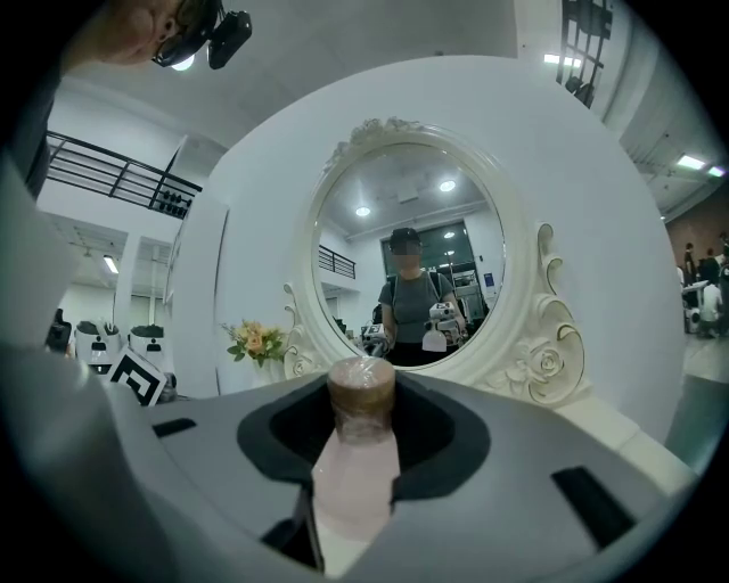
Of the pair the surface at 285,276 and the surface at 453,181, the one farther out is the surface at 285,276.
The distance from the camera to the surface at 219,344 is seventy-seven centimetres.
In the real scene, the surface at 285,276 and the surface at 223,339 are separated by sixty-three centimetres, point to point.
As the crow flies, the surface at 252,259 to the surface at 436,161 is seventy-four centimetres.
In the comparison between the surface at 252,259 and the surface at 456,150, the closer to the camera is the surface at 456,150.
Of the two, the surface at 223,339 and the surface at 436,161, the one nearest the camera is the surface at 436,161.
